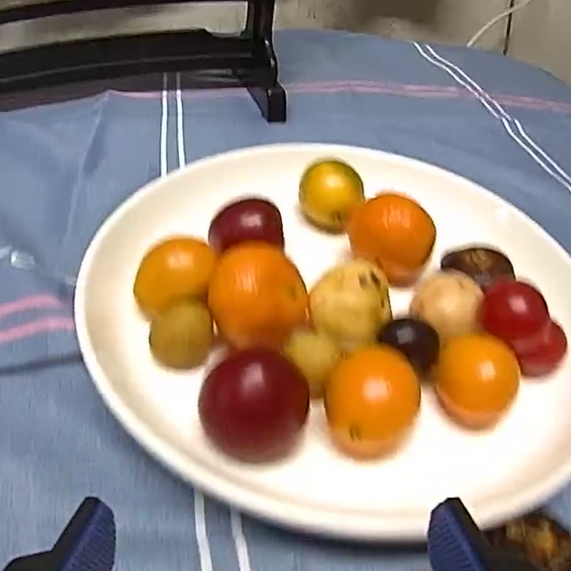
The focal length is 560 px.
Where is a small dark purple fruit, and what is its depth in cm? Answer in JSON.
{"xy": [407, 335], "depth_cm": 22.0}
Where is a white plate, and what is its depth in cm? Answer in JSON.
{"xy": [507, 470], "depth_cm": 20.9}
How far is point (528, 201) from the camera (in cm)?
37.0
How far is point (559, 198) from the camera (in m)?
0.376
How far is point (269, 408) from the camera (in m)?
0.191
